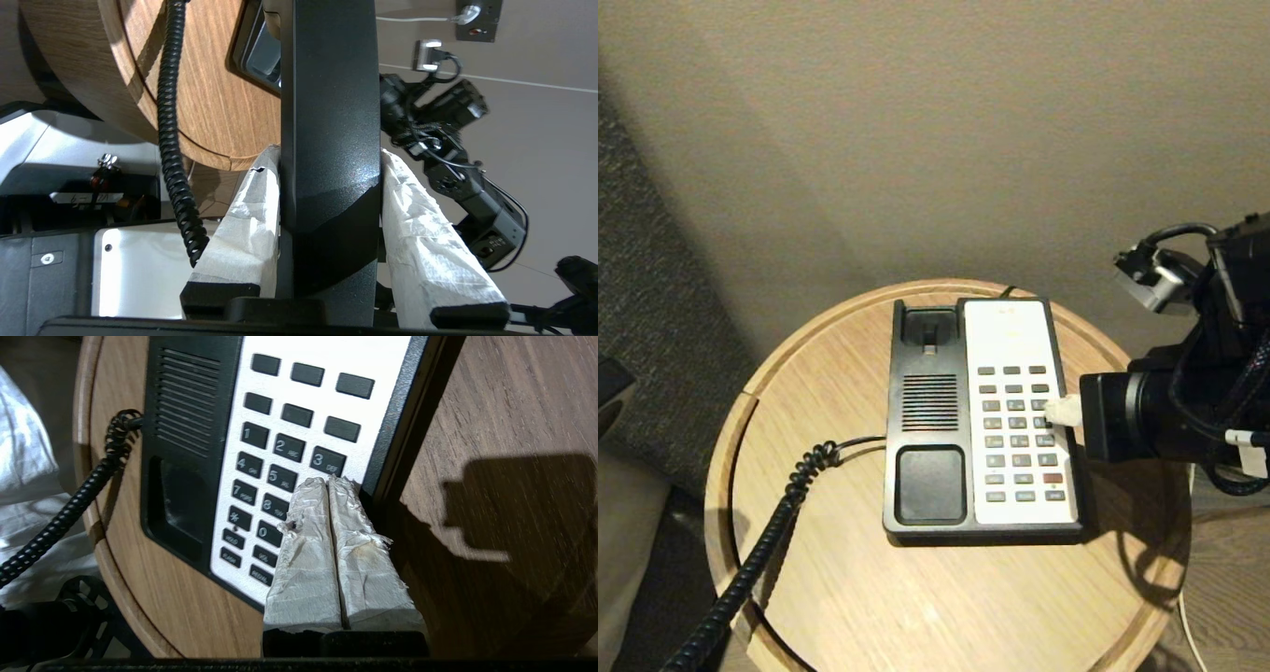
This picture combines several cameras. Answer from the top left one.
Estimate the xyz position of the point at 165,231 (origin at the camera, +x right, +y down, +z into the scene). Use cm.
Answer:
(-20.7, 9.0, 46.6)

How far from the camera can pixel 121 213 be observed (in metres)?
0.654

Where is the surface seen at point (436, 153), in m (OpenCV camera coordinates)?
(0.187, -0.027, 0.422)

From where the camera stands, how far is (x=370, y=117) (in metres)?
0.101

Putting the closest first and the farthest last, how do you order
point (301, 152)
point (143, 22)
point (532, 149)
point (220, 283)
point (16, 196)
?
point (220, 283), point (301, 152), point (143, 22), point (16, 196), point (532, 149)

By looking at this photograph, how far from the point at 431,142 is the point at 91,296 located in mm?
491

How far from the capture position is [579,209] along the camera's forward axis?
29.66 inches

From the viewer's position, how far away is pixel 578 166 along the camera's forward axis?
768 mm

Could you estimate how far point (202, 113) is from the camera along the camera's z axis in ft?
1.097

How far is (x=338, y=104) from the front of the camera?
0.100 m

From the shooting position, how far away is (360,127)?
0.331 ft

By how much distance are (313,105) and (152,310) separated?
1.520ft

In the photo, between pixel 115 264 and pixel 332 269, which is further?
pixel 115 264

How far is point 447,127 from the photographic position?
41.6cm

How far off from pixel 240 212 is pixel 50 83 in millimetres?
853

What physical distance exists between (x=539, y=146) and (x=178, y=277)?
0.925m

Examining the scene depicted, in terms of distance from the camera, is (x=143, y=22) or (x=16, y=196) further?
(x=16, y=196)

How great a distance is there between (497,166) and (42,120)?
103.3 centimetres

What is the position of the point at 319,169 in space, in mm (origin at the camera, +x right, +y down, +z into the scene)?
(6, -1, 98)

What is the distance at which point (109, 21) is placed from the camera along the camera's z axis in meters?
0.236

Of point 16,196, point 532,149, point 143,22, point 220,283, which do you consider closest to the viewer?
point 220,283

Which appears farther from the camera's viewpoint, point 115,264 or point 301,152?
point 115,264

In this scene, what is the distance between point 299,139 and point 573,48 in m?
0.873
